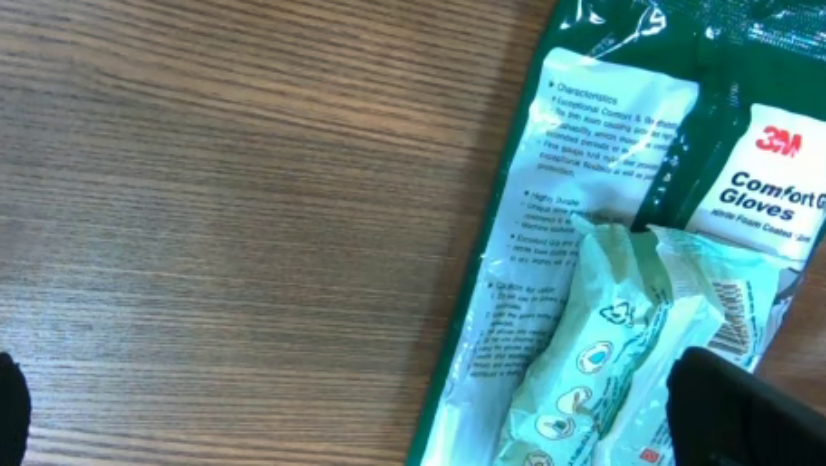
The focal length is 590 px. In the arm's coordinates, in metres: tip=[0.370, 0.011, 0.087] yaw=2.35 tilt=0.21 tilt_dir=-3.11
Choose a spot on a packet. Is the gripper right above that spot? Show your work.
Packet: at (725, 78)
Going straight down, the gripper lands at: (316, 190)
Error right in the picture ≈ 0.129 m
Error up in the picture ≈ 0.037 m
Picture right, in the arm's axes = (cos(yaw), sin(yaw)) = (cos(2.35), sin(2.35)) = (-0.703, 0.711)
Picture up, in the arm's axes = (-sin(yaw), cos(yaw)) = (-0.711, -0.703)
Move = error right × picture right + error up × picture up = 0.129 × (-0.703, 0.711) + 0.037 × (-0.711, -0.703) = (-0.117, 0.066) m
Goal = tip + move = (0.370, 0.011) + (-0.117, 0.066) = (0.253, 0.077) m
Length of the move = √((-0.117)² + 0.066²) = 0.134 m
Lined up (within 0.02 m)? 0.134 ≥ 0.02, so no
